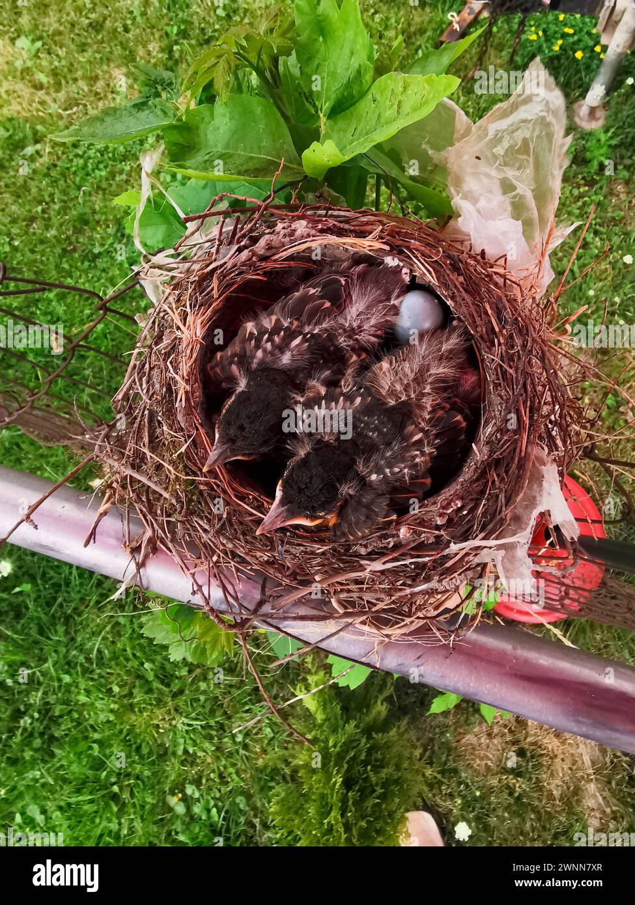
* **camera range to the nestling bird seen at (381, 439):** 0.293 m
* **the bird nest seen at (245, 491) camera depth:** 0.313 m
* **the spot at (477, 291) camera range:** 0.300 m
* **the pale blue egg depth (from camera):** 0.311 m
